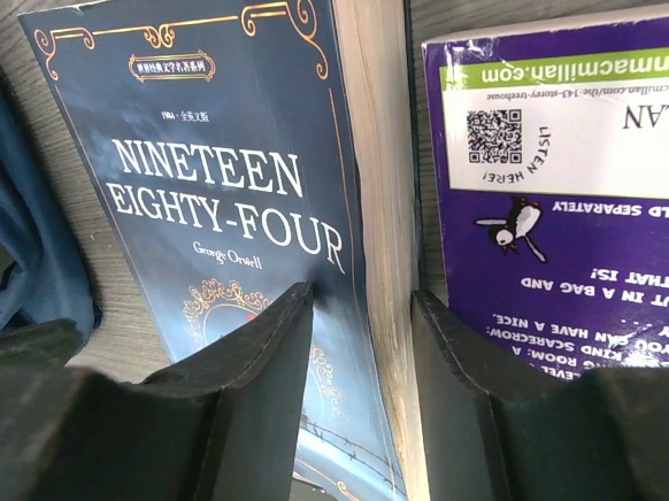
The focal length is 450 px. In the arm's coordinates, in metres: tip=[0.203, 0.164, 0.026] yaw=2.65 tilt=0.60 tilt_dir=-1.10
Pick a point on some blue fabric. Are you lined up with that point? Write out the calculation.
Blue fabric: at (44, 287)
Where the gripper would land if lowered straight down: (361, 295)
Offset right in the image: about -0.193 m
Offset up in the image: about -0.058 m
Image right, in the arm's axes = (cos(yaw), sin(yaw)) = (cos(2.65), sin(2.65)) = (-0.882, 0.472)
Image up, in the arm's axes = (-sin(yaw), cos(yaw)) = (-0.472, -0.882)
Move = offset right * image right + offset up * image up = -0.193 * (-0.882, 0.472) + (-0.058) * (-0.472, -0.882) = (0.198, -0.040) m
Target = tip + move = (0.203, 0.164) + (0.198, -0.040) = (0.401, 0.124) m
Length of the move = sqrt(0.198^2 + (-0.040)^2) = 0.202 m
Lined up (within 0.02 m)? 0.202 >= 0.02, so no
